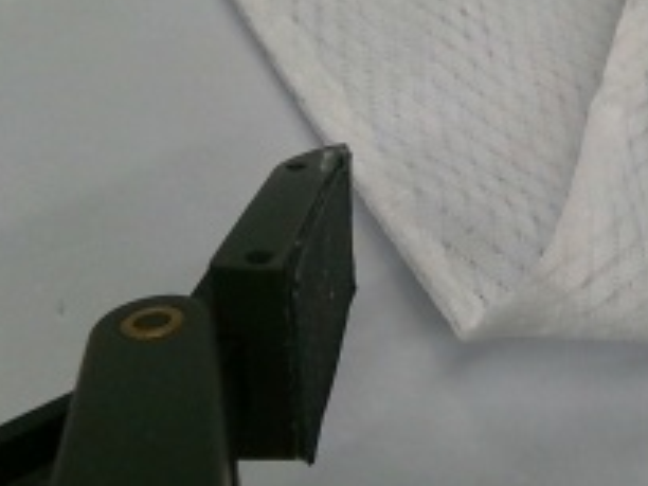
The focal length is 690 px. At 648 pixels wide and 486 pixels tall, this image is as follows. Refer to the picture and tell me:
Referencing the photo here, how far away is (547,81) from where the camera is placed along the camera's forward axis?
0.170m

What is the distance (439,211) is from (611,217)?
0.040 metres

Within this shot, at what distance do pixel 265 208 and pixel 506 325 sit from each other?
0.073 m

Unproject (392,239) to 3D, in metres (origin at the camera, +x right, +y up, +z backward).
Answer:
(0.015, 0.001, -0.152)

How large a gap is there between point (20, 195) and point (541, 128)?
0.116 metres

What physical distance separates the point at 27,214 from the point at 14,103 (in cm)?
2.6

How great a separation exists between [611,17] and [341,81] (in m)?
0.081

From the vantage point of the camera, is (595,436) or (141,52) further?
(141,52)

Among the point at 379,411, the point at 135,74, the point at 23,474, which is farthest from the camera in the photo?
the point at 135,74

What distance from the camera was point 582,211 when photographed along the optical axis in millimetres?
149

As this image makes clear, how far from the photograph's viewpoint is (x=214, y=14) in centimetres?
16.9

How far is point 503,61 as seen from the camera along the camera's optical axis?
171mm

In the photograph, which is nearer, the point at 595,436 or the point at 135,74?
the point at 595,436

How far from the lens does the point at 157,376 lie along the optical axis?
0.068 metres

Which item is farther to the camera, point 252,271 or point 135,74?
point 135,74

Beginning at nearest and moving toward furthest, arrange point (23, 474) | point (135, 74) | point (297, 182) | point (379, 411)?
1. point (23, 474)
2. point (297, 182)
3. point (379, 411)
4. point (135, 74)

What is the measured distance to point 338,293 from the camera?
0.320 feet

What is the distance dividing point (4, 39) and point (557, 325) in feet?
0.444

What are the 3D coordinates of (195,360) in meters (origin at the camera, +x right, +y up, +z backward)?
(-0.012, -0.011, -0.069)

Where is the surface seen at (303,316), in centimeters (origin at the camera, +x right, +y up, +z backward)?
(-0.2, -0.8, -8.0)

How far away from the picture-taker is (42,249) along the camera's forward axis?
0.483ft

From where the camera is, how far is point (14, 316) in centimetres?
14.3

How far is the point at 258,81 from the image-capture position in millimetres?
163
